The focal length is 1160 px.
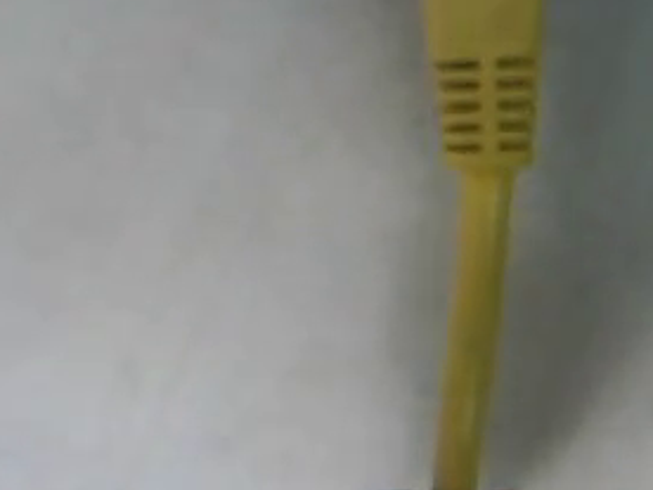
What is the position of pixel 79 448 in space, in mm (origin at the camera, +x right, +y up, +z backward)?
(-28, -23, -136)

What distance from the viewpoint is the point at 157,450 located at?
0.448 feet

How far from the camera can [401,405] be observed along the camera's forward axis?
135mm

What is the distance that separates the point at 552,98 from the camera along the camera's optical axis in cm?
12.8

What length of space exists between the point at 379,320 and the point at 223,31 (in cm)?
3.6

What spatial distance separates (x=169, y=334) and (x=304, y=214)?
0.067 ft

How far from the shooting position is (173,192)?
5.14 inches

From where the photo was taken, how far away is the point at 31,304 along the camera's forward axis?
0.133 m

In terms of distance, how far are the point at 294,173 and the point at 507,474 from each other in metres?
0.044

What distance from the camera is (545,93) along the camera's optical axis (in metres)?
0.128

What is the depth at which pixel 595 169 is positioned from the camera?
13.0 cm

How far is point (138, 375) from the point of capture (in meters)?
0.135

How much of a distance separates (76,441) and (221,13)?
0.167 ft

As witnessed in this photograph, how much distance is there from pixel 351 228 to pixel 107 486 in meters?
0.041

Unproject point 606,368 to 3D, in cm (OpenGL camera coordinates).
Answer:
(3.3, -1.4, -13.4)

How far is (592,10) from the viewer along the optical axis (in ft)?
0.414

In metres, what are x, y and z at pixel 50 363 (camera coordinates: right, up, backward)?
(-0.031, -0.013, -0.134)

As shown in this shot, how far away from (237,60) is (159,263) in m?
0.024
